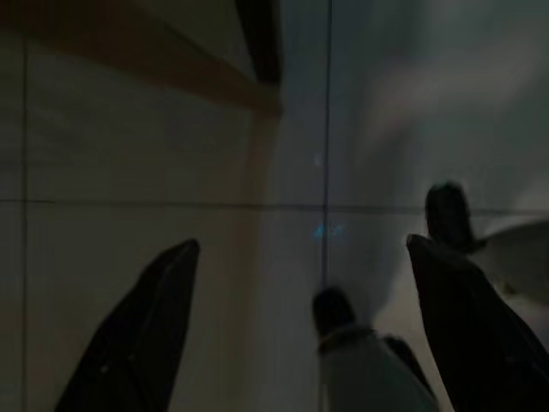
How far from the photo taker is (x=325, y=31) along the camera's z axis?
2.101 feet

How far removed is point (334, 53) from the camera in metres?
0.638

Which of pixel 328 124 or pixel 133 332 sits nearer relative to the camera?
pixel 133 332

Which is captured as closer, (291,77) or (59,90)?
(291,77)

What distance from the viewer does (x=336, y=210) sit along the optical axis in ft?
2.068

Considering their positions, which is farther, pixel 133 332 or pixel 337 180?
pixel 337 180

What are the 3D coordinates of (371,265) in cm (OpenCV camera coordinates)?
(16.0, 10.9, 61.2)

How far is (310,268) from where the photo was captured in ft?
2.078

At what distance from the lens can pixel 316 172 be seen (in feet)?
2.097

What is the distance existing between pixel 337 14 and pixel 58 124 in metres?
0.699

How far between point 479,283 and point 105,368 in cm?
7.9

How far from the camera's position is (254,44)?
433 millimetres

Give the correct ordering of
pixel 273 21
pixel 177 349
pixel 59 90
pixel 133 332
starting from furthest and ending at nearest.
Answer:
1. pixel 59 90
2. pixel 273 21
3. pixel 177 349
4. pixel 133 332

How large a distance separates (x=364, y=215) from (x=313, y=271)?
0.135 m

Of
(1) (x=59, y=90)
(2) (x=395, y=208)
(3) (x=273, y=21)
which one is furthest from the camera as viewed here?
(1) (x=59, y=90)

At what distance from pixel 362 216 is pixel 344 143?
0.136 m

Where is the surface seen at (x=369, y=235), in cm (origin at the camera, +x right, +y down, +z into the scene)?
(15.8, 5.6, 61.7)

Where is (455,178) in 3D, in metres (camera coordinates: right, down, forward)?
(0.305, -0.045, 0.608)

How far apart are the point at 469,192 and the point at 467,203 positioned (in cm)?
2.0

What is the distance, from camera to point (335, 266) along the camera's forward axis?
62.5 centimetres

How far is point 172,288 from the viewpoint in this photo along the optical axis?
0.287 feet

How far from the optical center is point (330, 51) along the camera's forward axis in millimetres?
636
